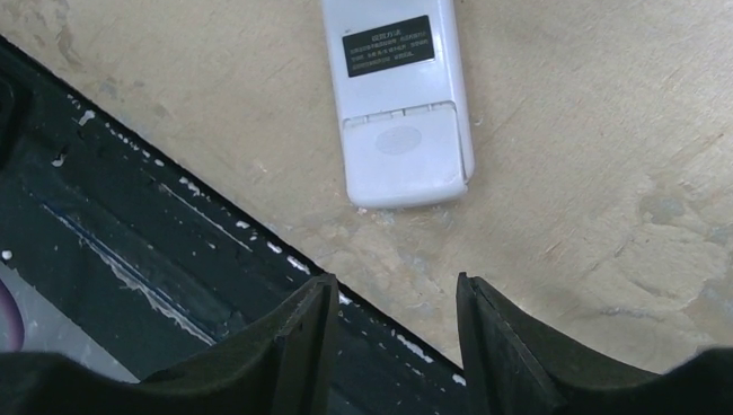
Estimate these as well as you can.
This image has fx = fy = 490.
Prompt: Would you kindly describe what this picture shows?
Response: A white remote control with a dark printed label lies on a worn beige surface beside a scuffed dark strip, with two black gripper fingers at the bottom edge.

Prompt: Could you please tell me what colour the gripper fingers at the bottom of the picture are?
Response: The gripper fingers are black.

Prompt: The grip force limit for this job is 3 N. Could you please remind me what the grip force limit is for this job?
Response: It is 3 N.

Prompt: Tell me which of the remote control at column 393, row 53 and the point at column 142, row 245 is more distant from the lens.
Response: point at column 142, row 245

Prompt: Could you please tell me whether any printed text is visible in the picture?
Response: Yes, there is.

